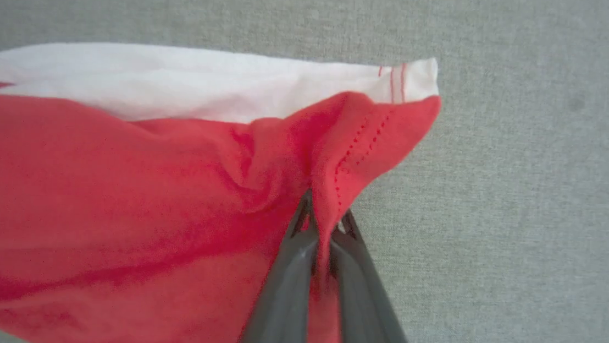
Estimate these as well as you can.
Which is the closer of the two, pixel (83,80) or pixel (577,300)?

Pixel (83,80).

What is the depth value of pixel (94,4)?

0.125 m.

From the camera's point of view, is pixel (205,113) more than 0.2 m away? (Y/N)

N.

